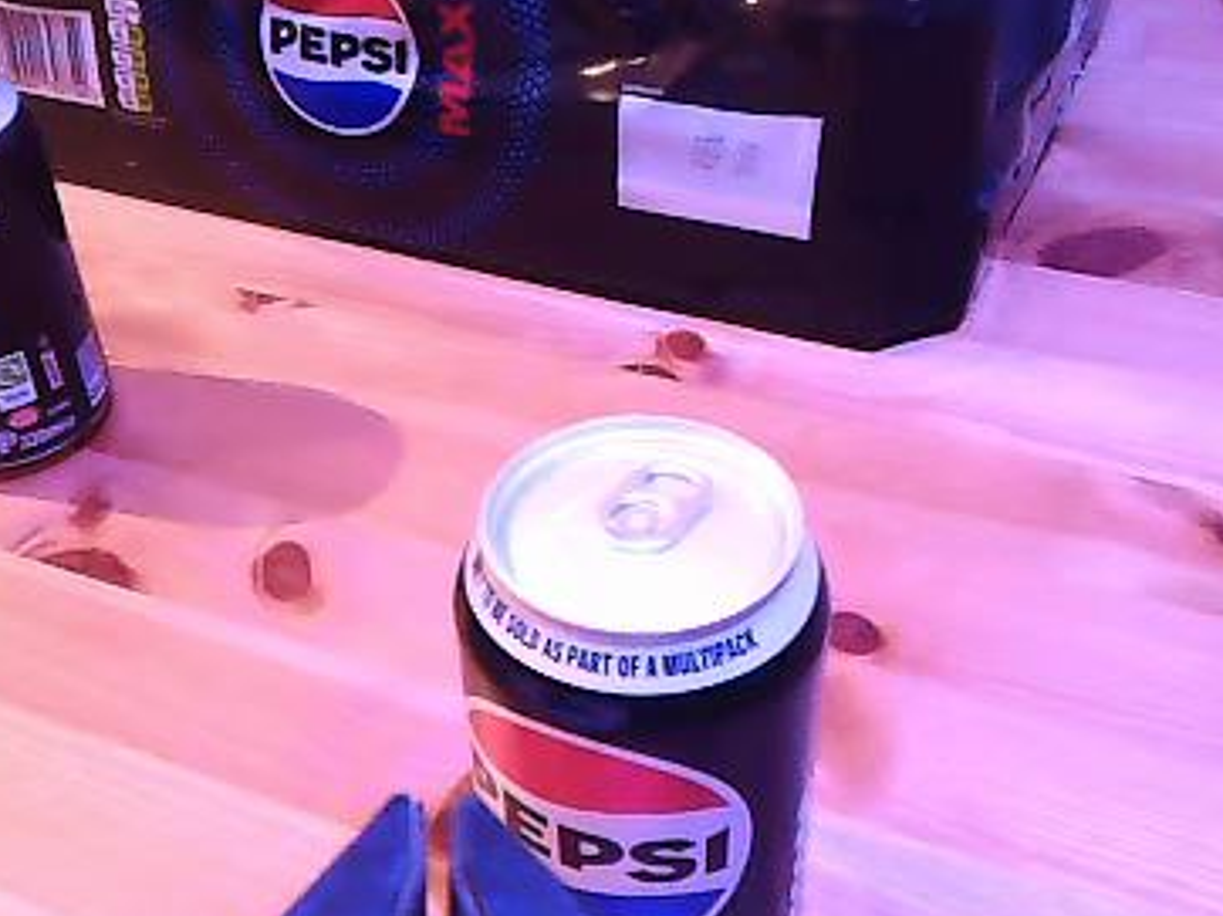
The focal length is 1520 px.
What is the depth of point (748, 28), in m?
0.42
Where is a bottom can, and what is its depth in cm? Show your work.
Position in the image: (640, 589)
Edges: (466, 693), (812, 730)
Size in pixels = sqrt((812 - 466)^2 + (730 - 693)^2) = 348 px
Real size ≈ 5.8 cm
Depth = focal length * real size / size in pixels = 1520 * 5.8 / 348 = 25.3 cm
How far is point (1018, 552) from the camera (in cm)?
40.0
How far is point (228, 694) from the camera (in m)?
0.39
